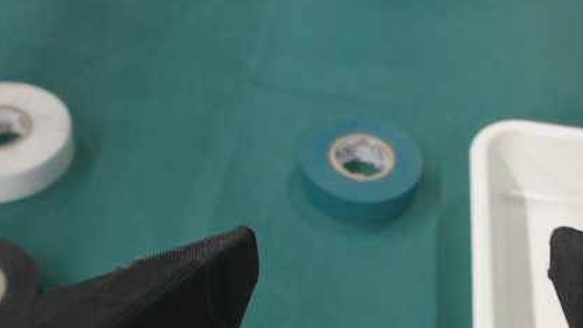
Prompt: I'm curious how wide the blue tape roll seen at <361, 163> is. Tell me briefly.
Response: Probably around 0.069m.

